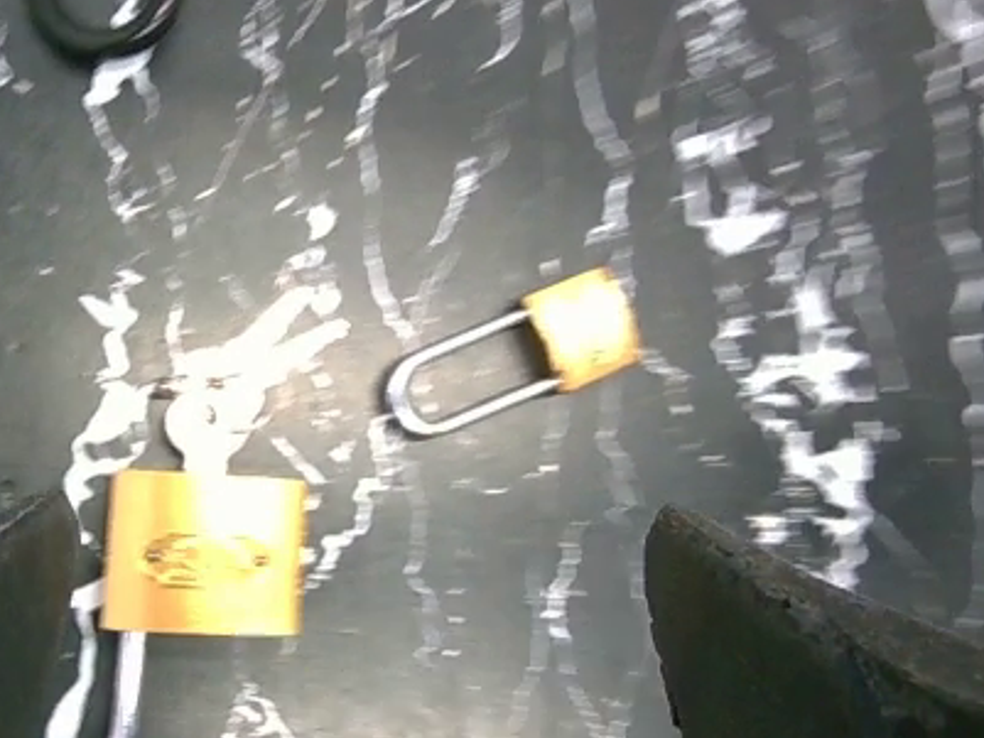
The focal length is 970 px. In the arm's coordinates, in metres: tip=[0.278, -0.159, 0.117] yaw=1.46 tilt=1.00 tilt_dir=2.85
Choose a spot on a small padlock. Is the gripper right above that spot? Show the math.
Small padlock: at (582, 317)
Where the gripper would land: (258, 513)
Gap right in the picture ≈ 0.092 m
Gap up in the picture ≈ 0.054 m
Picture right, in the arm's axes = (cos(yaw), sin(yaw)) = (cos(1.46), sin(1.46)) = (0.111, 0.994)
Picture up, in the arm's axes = (-sin(yaw), cos(yaw)) = (-0.994, 0.111)
Move = gap right × picture right + gap up × picture up = 0.092 × (0.111, 0.994) + 0.054 × (-0.994, 0.111) = (-0.043, 0.097) m
Target = tip + move = (0.278, -0.159) + (-0.043, 0.097) = (0.235, -0.062) m
Length of the move = √((-0.043)² + 0.097²) = 0.106 m
Lined up (within 0.02 m)? 0.106 ≥ 0.02, so no
